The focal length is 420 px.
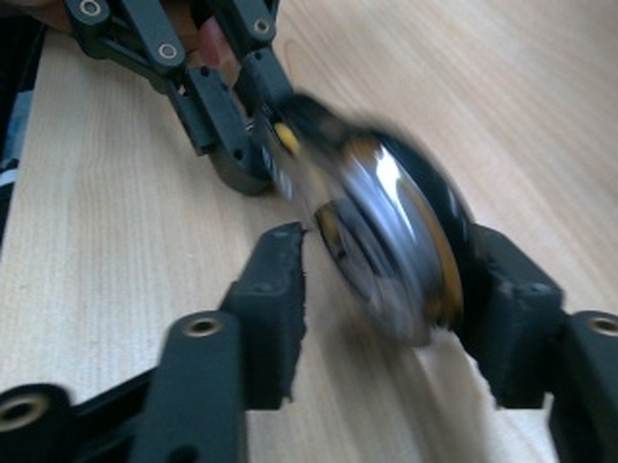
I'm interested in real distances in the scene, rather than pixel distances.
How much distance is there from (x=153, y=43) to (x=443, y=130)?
0.106 m

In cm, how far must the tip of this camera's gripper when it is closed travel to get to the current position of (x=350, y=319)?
2.2

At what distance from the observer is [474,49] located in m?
0.193

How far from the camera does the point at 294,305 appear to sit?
0.253 feet

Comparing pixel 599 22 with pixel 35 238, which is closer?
pixel 35 238

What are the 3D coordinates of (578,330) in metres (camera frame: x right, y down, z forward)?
(0.041, 0.015, 0.061)

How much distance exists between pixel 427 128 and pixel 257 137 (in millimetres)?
75

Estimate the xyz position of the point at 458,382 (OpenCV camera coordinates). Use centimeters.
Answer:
(3.9, 3.9, 10.5)

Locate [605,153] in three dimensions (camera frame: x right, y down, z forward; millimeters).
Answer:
(108, -29, 144)

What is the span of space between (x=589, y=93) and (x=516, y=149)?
49 mm

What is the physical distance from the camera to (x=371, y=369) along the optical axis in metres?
0.111

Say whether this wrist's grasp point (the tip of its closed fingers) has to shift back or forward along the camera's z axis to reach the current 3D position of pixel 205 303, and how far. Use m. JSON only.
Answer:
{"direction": "forward", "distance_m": 0.019}

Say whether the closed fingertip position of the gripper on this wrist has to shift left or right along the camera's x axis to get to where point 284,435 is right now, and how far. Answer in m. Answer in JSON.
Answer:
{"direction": "left", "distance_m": 0.024}

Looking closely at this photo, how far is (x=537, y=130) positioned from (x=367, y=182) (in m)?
0.116

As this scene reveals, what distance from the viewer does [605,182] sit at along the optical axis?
136 millimetres

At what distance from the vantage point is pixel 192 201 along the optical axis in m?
0.157

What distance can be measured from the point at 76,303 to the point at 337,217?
3.91 inches

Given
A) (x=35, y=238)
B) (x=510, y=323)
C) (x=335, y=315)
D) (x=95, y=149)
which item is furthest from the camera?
(x=95, y=149)

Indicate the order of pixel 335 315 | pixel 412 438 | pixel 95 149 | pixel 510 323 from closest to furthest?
1. pixel 510 323
2. pixel 412 438
3. pixel 335 315
4. pixel 95 149

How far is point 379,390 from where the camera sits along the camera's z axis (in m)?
0.107

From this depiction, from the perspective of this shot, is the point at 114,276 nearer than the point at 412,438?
No

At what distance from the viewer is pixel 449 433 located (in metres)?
0.099

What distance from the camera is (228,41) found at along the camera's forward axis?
0.506ft

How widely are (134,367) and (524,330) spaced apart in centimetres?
10.3

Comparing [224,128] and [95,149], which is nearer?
[224,128]

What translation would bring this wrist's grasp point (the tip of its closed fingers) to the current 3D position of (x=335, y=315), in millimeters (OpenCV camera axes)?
(-11, 18, 11)

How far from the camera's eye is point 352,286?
8.9 centimetres
